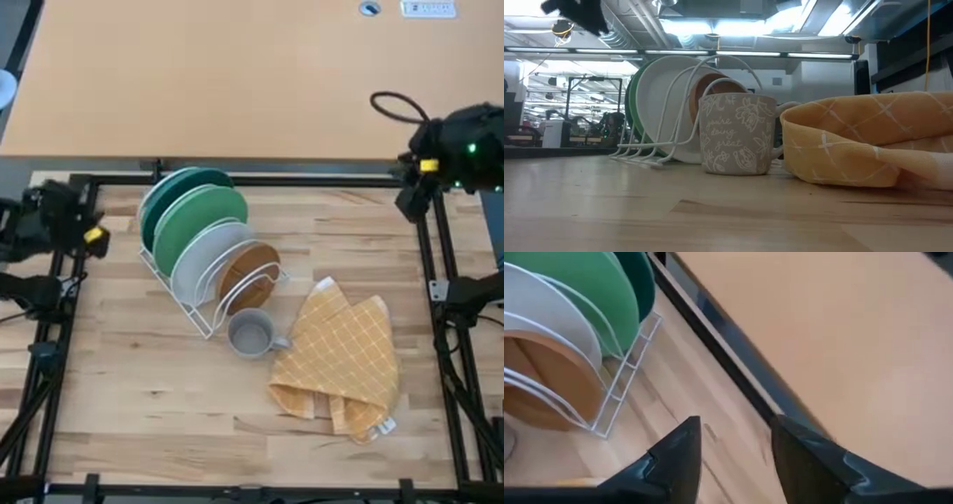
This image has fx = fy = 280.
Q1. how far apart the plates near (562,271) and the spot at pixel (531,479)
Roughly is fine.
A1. 13 inches or so.

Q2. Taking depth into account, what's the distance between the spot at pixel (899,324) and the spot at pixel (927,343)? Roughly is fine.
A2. Somewhere around 3 inches.

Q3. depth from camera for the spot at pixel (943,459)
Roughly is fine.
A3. The camera is 24 inches from the spot at pixel (943,459).

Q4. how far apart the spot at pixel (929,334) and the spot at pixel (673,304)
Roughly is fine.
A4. Close to 27 inches.

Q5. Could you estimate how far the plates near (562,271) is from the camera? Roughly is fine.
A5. It's roughly 15 inches from the lens.

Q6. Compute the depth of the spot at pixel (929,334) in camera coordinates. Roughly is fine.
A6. I'd estimate 31 inches.

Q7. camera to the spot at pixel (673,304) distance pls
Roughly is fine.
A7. Approximately 25 inches.

